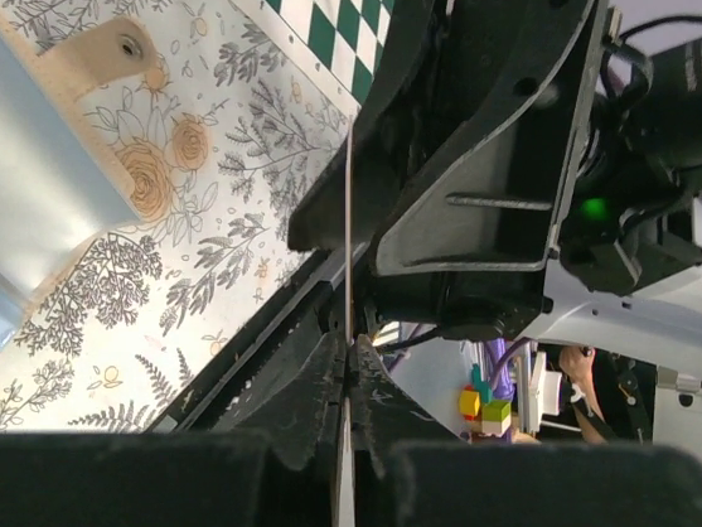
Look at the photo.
Nearer to camera: the spot at column 590, row 467, or the spot at column 648, row 267?
a) the spot at column 590, row 467
b) the spot at column 648, row 267
-> a
So which is further, the spot at column 318, row 443 or the spot at column 531, row 247?
a) the spot at column 318, row 443
b) the spot at column 531, row 247
-> b
Say the depth of the spot at column 479, row 164.
a) 10.5cm
b) 18.2cm
c) 31.7cm
-> b
checking depth order, the spot at column 184, row 88 or the spot at column 48, row 24 nearer the camera?
a) the spot at column 184, row 88
b) the spot at column 48, row 24
-> b
